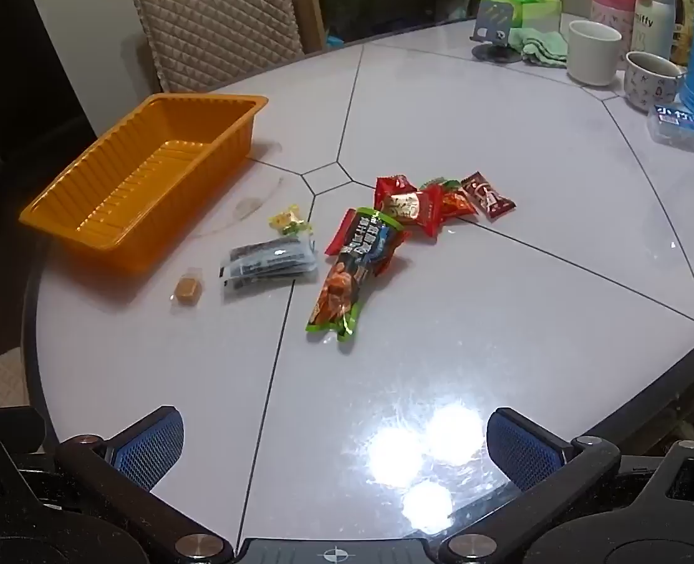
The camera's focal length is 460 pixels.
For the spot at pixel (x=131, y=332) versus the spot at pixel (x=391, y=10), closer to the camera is the spot at pixel (x=131, y=332).
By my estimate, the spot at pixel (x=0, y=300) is 161.7 cm from the camera.
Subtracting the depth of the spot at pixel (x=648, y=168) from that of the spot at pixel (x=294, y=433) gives -13.9 cm.
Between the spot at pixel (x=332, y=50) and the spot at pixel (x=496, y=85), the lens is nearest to the spot at pixel (x=496, y=85).
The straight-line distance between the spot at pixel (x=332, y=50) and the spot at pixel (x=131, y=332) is 62.1 cm.
